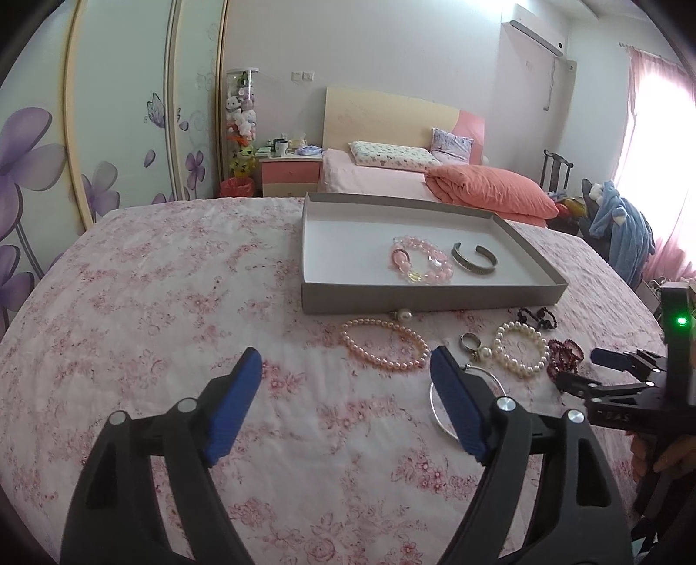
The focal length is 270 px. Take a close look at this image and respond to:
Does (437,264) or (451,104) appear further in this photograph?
(451,104)

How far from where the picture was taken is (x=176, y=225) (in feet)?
1.108

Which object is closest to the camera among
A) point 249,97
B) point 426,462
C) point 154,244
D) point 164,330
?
point 426,462

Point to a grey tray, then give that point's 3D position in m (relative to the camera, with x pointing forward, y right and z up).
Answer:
[435, 299], at (0.235, 0.081, -0.015)

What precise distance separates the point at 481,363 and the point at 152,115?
155.0 cm

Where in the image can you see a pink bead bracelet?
[422, 260]

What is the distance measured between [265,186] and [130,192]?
115.4 centimetres

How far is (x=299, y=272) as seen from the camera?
0.278 m

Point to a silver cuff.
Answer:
(473, 260)

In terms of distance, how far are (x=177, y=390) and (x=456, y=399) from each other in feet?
0.590

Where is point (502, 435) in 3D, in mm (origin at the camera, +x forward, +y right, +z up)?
(58, 44, -43)

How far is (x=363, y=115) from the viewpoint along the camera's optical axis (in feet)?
6.169

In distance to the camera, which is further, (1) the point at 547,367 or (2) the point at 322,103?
(2) the point at 322,103

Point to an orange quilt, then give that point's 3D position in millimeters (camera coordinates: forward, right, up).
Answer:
[486,191], at (1141, 694, 458)

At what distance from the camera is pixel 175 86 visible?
2.987 ft

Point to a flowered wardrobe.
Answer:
[108,108]

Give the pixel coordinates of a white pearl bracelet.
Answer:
(520, 347)

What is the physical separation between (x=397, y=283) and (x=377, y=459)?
17.9 centimetres

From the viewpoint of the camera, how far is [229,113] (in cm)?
159.6

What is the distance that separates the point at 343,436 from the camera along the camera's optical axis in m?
0.150

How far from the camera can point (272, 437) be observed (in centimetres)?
14.3

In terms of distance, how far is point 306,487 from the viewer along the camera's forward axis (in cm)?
12.0

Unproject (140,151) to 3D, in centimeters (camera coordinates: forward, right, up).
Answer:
(85.2, -96.3, 61.8)
